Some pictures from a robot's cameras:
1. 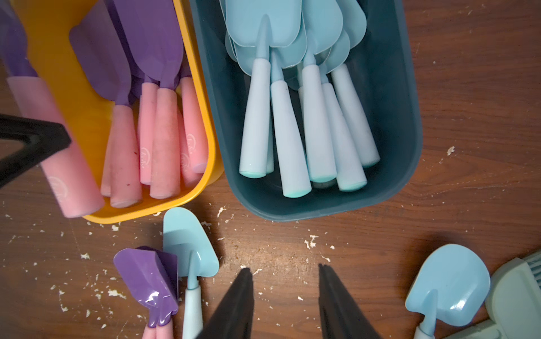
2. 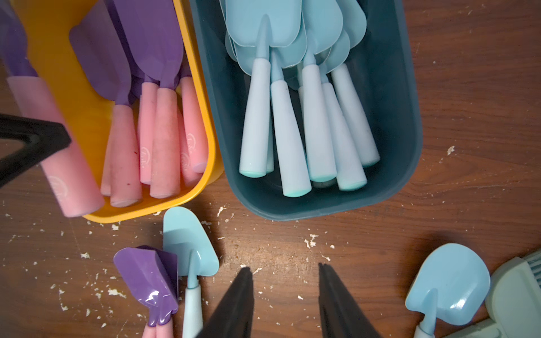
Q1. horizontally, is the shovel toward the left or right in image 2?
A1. left

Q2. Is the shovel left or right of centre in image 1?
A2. left

